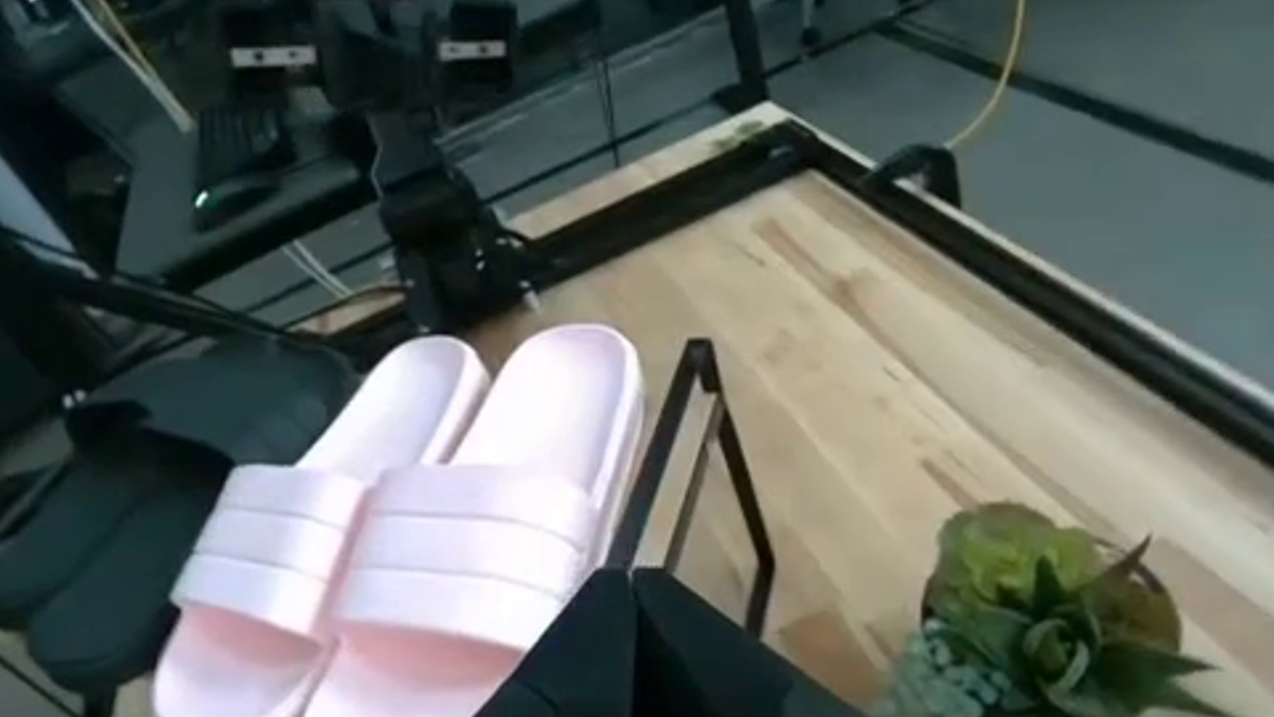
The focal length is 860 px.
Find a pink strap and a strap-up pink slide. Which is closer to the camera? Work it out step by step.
Pink strap: at (476, 535), depth ≈ 33.4 cm
Strap-up pink slide: at (240, 667), depth ≈ 37.9 cm
Compare the depths: 33.4 < 37.9
Closer to the camera: pink strap
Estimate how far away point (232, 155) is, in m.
1.212
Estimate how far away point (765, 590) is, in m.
0.521
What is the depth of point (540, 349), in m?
0.451
